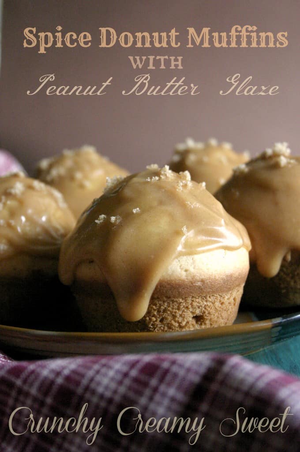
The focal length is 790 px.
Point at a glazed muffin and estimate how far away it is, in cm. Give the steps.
Pixel: (156, 257)
Edge pixels: (60, 258), (247, 254)
Size in pixels = sqrt((247 - 60)^2 + (258 - 254)^2) = 187 px
Real size ≈ 7.0 cm
Depth = focal length * real size / size in pixels = 790 * 7.0 / 187 = 29.6 cm
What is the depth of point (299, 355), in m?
0.30
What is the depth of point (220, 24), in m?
0.35
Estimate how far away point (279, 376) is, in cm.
23.1
